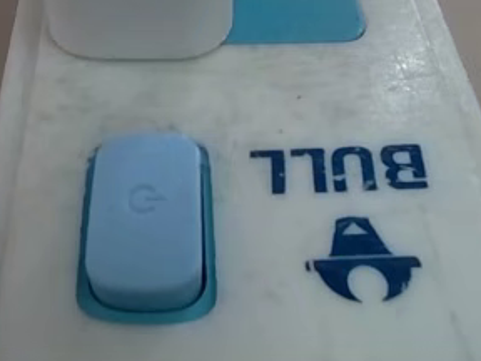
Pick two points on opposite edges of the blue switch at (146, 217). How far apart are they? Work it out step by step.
True span: about 1.9 cm
Endpoints: (146, 132), (146, 323)
Span in the image = 323 - 132 = 191 px
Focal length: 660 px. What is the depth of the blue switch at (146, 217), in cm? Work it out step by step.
Depth = focal length * true span / span in the image = 660 * 1.9 / 191 = 6.6 cm
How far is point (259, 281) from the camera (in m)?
0.061
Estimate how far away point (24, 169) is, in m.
0.071
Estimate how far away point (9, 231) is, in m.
0.066
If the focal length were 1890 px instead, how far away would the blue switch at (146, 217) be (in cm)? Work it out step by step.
Depth = focal length * true span / span in the image = 1890 * 1.9 / 191 = 18.8 cm
